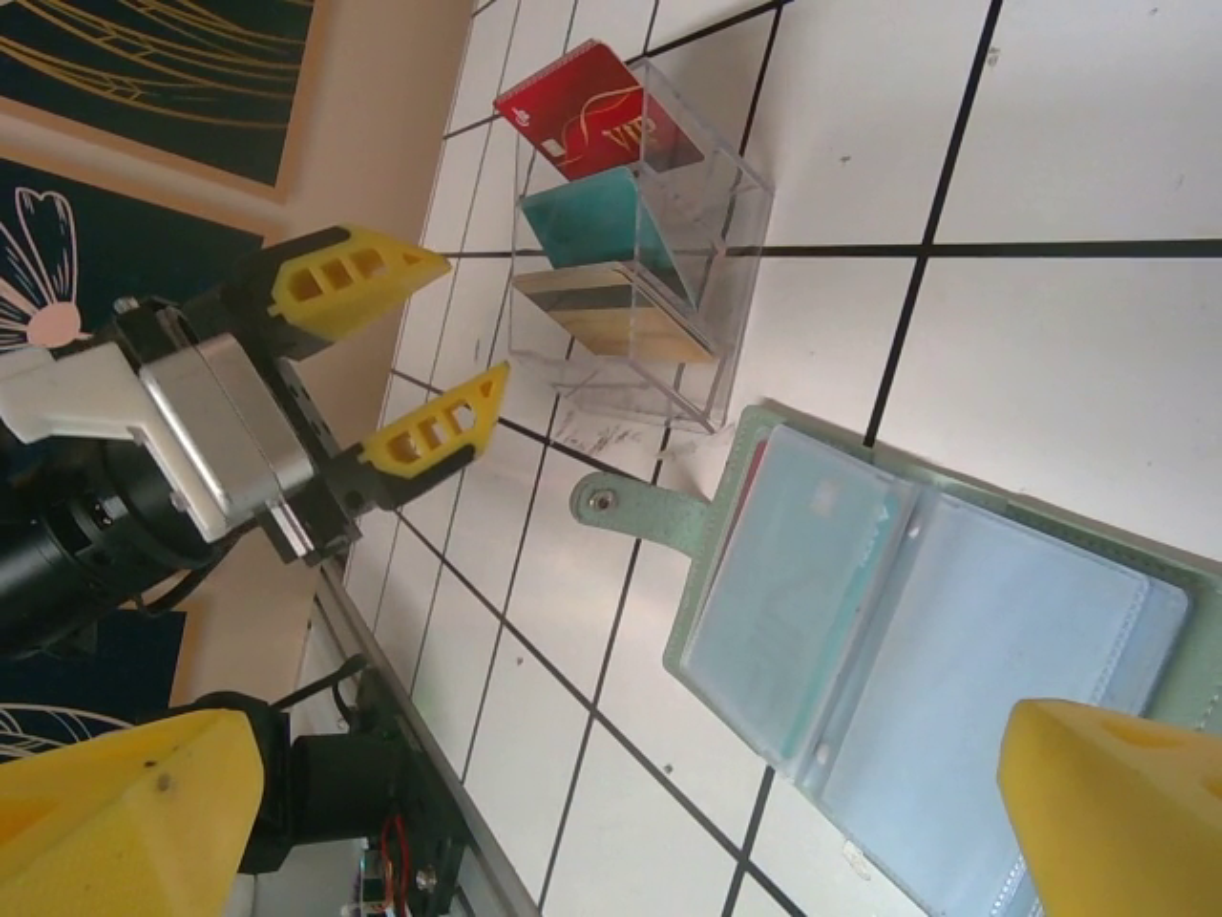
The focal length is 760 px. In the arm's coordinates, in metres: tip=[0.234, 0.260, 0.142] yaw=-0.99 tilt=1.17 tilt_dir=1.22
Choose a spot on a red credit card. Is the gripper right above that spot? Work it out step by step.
Red credit card: pixel (583, 113)
Where the gripper would land: (1119, 739)
Error right in the picture ≈ -0.102 m
Error up in the picture ≈ 0.225 m
Picture right, in the arm's axes = (cos(yaw), sin(yaw)) = (cos(-0.99), sin(-0.99)) = (0.549, -0.836)
Picture up, in the arm's axes = (-sin(yaw), cos(yaw)) = (0.836, 0.549)
Move = error right × picture right + error up × picture up = -0.102 × (0.549, -0.836) + 0.225 × (0.836, 0.549) = (0.132, 0.209) m
New position = tip + move = (0.234, 0.260) + (0.132, 0.209) = (0.366, 0.469) m
Length of the move = √(0.132² + 0.209²) = 0.247 m
Lined up (within 0.02 m)? 0.247 ≥ 0.02, so no
